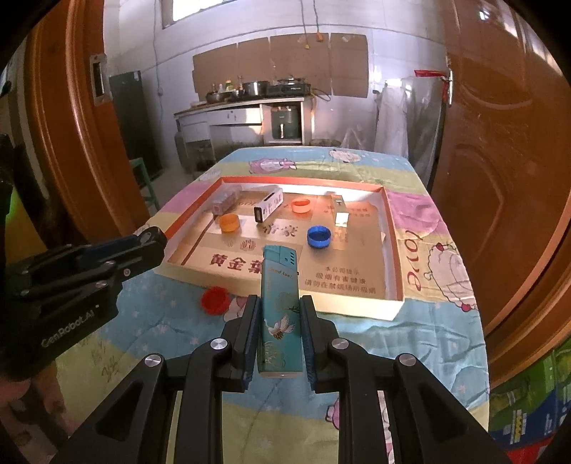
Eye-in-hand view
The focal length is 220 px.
### Can you tell me which is farther away, the teal lighter near (280,307) or the cartoon-print quilt near (439,339)? Tell me briefly.
It would be the cartoon-print quilt.

### Tell me the distance from the camera to the red cap near (213,301). Give it in millimetres. Tell me briefly.
It's 219mm away.

### So how far away from us is the surface at (316,339) in this picture in millimetres? Tell me briefly.
It's about 82mm away.

